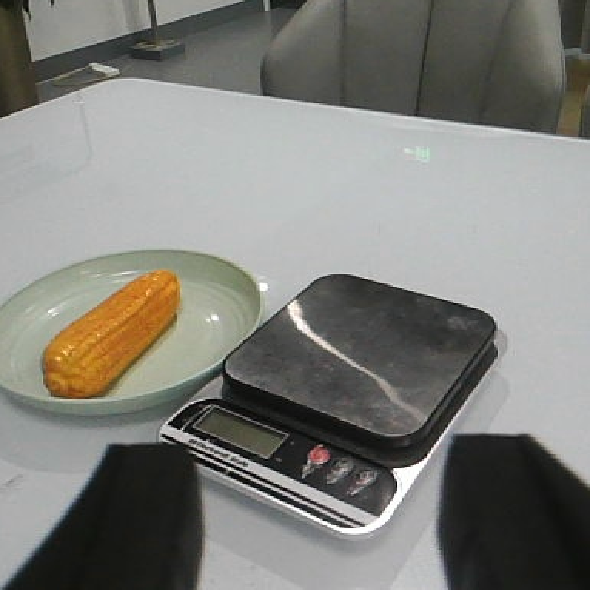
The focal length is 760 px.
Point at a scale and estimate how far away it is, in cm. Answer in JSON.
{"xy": [328, 413], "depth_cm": 42.3}
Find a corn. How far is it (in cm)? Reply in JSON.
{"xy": [96, 348], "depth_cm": 48.8}
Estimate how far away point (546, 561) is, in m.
0.09
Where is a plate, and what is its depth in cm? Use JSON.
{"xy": [219, 315], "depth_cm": 57.5}
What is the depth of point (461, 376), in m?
0.45
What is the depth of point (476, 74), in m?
1.19
